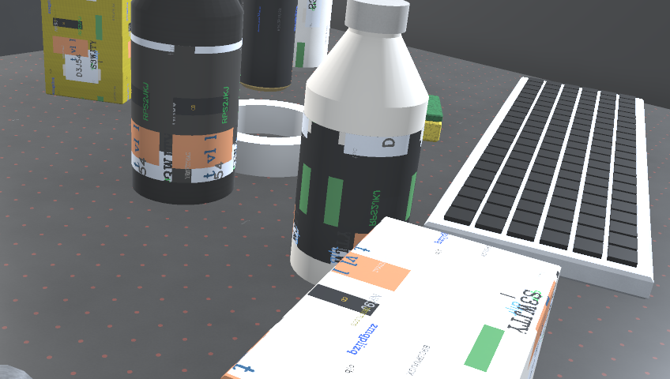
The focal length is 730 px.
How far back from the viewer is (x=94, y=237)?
406 mm

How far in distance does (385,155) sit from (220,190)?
0.151 m

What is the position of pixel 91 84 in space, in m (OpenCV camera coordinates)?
(-0.206, -0.089, 0.619)

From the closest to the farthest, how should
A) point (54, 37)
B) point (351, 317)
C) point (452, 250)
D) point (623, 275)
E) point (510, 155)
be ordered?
point (351, 317)
point (452, 250)
point (623, 275)
point (510, 155)
point (54, 37)

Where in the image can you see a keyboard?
[560,185]

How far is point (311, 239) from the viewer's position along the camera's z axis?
0.376 m

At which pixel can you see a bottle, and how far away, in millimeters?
(357, 138), 346 millimeters

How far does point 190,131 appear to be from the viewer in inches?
17.20

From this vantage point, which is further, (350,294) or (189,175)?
(189,175)

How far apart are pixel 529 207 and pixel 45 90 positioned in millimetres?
425

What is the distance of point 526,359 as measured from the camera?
0.214 metres

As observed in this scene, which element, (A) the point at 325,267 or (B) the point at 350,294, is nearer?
(B) the point at 350,294

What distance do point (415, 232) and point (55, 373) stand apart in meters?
0.157

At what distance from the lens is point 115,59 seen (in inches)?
23.93

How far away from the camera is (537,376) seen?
33.0 cm

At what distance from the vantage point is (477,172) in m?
0.513

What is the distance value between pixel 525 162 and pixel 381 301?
1.114ft

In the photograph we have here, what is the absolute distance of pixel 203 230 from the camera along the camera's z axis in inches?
16.81

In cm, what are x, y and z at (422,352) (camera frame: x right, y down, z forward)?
(2.5, 4.7, 21.1)
